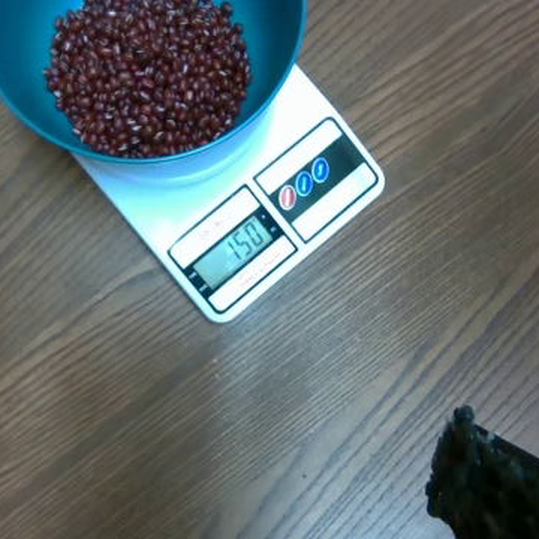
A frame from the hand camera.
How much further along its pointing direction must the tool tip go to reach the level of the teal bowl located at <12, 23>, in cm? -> about 22.2 centimeters
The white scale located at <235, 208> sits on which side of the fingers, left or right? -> right
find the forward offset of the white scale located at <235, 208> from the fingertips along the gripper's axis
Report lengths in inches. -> about 9.0 inches
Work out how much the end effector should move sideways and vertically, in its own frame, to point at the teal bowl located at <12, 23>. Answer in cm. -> 10.8 centimeters left, then 7.8 centimeters up
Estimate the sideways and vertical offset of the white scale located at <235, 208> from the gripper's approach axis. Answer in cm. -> 1.5 centimeters right, then 3.0 centimeters down
